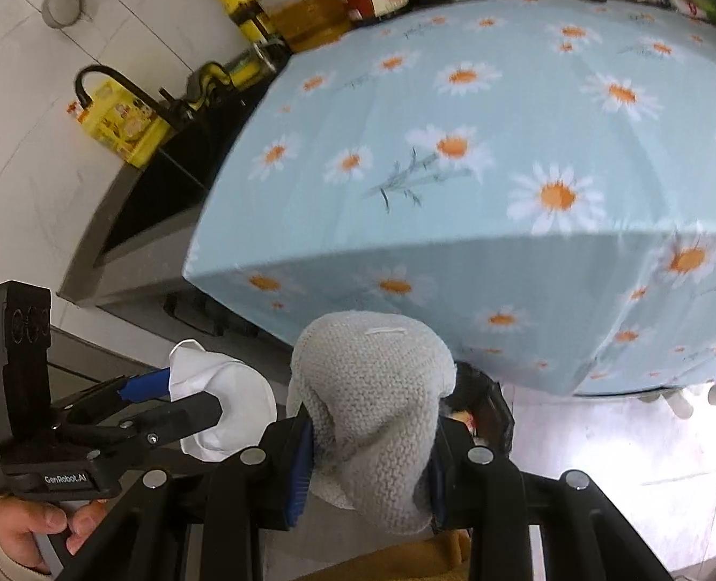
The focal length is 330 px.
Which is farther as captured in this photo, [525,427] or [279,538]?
[279,538]

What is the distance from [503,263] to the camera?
0.583 feet

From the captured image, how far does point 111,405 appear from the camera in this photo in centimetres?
16.7

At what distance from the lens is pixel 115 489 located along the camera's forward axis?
0.277 feet

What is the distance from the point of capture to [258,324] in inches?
14.23

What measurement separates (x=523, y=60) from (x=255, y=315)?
363 mm

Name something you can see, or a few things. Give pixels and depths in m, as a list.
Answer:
- wadded grey knitted cloth (370, 409): 0.083 m
- bench (501, 136): 0.180 m
- dark bin (485, 409): 0.454 m

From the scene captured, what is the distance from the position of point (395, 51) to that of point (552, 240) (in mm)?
298

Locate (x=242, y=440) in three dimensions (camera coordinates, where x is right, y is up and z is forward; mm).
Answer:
(-63, -80, 156)

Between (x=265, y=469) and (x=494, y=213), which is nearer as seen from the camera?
(x=265, y=469)

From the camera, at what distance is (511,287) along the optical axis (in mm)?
199

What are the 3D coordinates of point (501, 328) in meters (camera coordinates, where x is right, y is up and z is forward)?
(0.126, -0.032, 0.269)

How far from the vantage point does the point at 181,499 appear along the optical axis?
0.195ft

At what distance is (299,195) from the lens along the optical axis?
0.787 feet

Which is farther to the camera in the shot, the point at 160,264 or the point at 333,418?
the point at 160,264

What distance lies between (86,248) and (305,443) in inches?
28.40

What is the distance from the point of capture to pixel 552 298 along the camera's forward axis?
200 mm

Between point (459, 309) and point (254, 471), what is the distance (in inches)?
8.37
